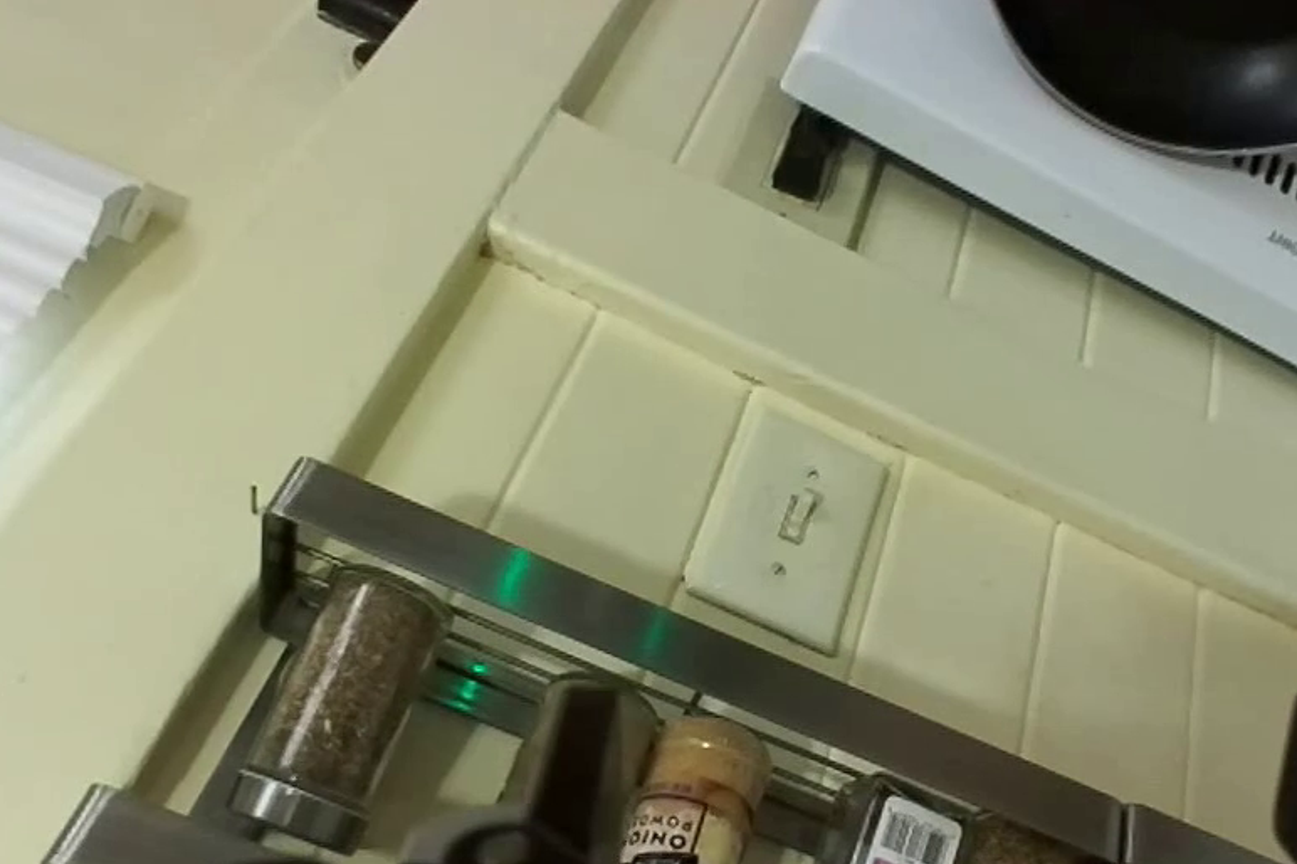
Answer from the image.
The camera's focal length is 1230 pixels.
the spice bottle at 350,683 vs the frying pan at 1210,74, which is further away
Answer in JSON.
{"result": "frying pan"}

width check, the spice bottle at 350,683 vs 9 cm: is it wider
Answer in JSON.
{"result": false}

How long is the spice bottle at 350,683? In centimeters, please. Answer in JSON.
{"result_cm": 9.3}

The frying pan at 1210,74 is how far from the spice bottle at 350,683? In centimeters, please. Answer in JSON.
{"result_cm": 53.5}

